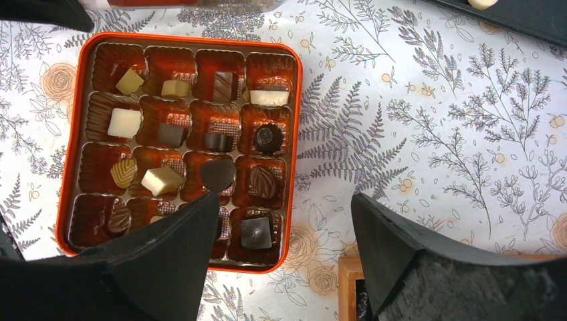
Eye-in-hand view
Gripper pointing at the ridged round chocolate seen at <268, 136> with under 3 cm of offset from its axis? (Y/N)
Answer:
N
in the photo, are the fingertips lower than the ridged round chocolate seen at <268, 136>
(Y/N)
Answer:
Y
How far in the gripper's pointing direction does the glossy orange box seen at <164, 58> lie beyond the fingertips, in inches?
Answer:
6.1
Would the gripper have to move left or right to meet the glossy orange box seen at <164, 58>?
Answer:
left
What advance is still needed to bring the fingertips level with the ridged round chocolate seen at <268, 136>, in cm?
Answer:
10.8
